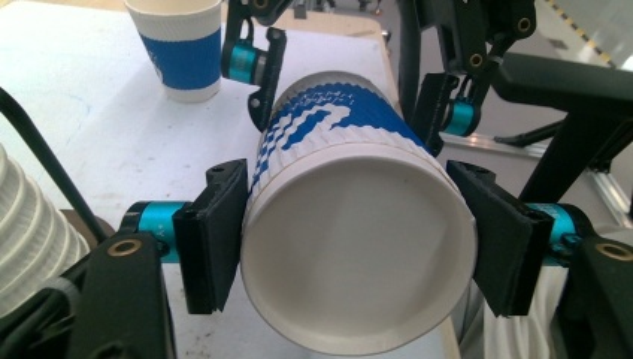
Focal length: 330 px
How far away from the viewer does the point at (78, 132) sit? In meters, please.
About 0.289m from the camera.

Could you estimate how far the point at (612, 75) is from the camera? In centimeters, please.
That's 35.2cm.

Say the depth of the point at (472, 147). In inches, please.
Somewhere near 46.4in.

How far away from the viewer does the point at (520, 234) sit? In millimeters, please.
Around 68mm.

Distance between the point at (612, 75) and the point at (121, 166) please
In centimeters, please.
Best guess: 50.3cm.

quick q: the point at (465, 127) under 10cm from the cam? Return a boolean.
False

